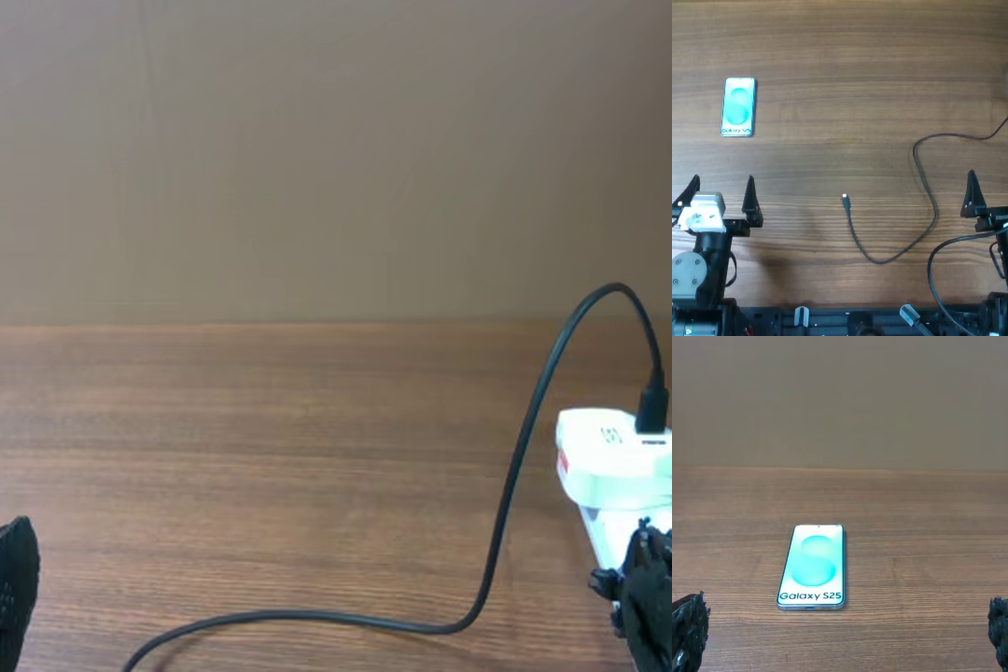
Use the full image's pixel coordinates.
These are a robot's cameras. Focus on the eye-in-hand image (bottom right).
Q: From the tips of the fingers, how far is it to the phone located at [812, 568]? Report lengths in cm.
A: 26.0
